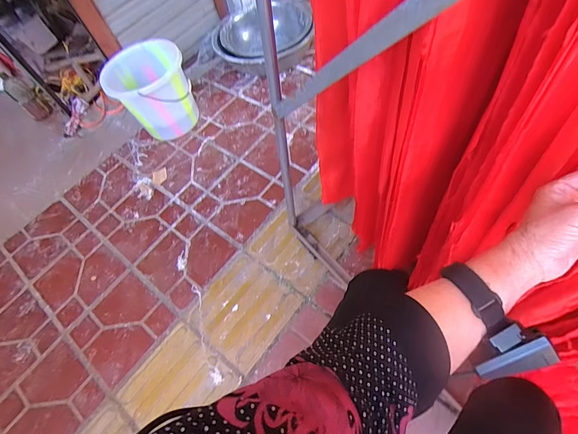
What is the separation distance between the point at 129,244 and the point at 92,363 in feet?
1.491

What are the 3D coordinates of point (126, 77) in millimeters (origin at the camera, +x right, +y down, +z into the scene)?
(-750, -646, 1536)

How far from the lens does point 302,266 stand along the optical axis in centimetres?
117.1

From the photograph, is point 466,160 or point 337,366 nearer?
point 337,366

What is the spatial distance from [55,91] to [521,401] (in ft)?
7.895

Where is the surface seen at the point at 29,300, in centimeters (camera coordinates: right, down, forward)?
(-100.8, 32.3, 129.0)

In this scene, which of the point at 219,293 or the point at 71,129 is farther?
the point at 71,129

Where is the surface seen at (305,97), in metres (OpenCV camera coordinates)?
(0.029, -0.207, 0.574)

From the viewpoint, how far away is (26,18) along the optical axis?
6.916ft

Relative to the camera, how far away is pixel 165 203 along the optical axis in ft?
4.834

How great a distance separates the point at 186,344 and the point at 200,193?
638mm

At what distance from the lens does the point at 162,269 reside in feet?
4.120

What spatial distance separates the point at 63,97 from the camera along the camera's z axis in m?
1.880

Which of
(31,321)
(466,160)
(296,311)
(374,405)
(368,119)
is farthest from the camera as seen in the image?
(31,321)

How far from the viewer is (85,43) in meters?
1.816

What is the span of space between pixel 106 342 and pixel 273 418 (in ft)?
3.870

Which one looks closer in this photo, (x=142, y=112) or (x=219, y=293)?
(x=219, y=293)

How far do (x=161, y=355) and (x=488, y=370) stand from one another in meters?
1.054

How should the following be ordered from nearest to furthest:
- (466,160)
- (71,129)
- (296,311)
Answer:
(466,160), (296,311), (71,129)

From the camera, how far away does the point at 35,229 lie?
1.500 m

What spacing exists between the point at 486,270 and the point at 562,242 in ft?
0.226

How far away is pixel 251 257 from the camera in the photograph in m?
1.237

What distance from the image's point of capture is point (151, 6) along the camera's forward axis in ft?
5.369
